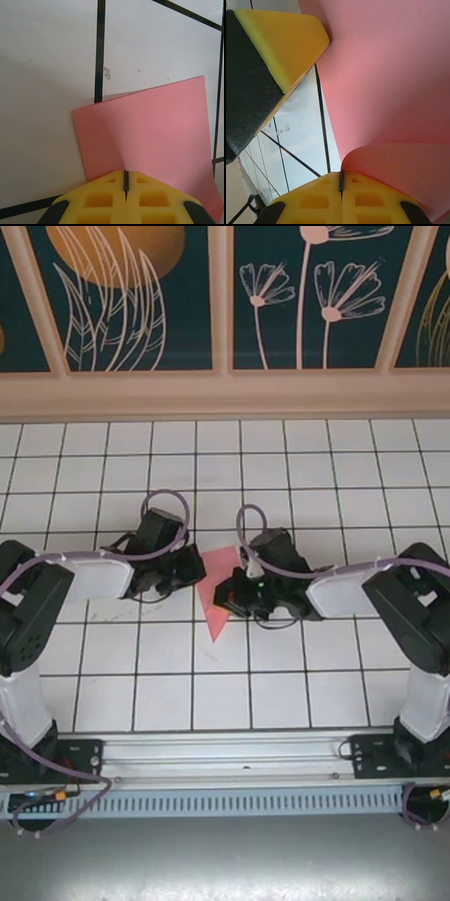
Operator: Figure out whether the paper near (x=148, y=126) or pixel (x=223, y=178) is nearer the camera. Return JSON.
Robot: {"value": "paper near (x=148, y=126)"}
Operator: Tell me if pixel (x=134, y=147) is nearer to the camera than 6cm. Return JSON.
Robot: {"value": false}
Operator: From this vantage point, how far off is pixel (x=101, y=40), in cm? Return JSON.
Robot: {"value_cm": 8.4}
